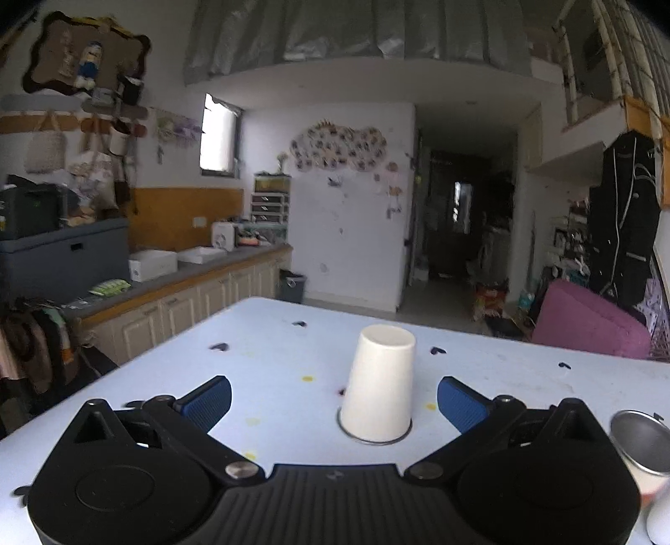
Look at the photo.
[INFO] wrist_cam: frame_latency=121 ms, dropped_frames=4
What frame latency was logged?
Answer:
The logged frame latency was 121 ms.
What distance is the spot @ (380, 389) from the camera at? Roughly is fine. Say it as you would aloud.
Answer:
Twenty-eight centimetres
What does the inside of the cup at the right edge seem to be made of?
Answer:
It seems to be made of shiny metal, probably steel.
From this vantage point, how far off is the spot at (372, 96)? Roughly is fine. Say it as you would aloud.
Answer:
Two hundred sixteen centimetres
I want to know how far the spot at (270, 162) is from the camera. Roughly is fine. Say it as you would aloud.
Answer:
Two hundred seventy-three centimetres
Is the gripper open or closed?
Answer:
Wide open
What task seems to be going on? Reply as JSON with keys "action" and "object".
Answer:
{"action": "reaching to grasp", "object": "upside-down white cup"}
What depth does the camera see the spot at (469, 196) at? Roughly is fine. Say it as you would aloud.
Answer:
Four hundred centimetres
